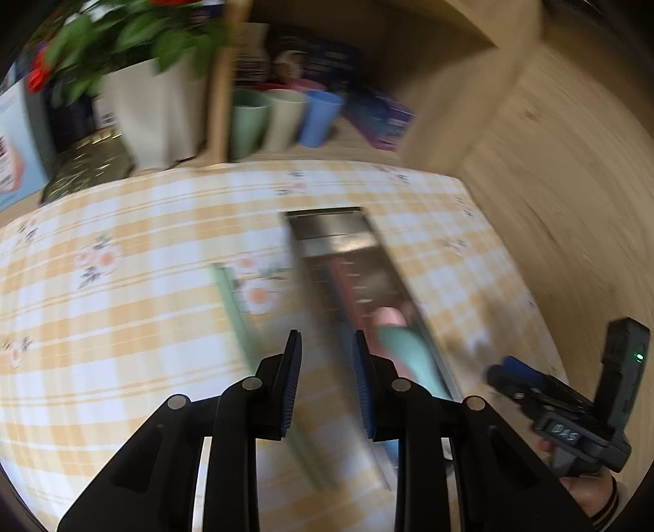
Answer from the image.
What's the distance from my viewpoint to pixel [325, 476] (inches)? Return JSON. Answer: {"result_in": 6.1}
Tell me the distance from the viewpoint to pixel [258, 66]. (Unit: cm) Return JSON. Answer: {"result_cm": 35.3}
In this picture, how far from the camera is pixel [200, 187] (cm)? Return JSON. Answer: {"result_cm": 27.6}
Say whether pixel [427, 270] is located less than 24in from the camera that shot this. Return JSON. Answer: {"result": true}
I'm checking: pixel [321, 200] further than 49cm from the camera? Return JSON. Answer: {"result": false}
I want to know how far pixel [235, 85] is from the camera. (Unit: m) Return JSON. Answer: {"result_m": 0.368}
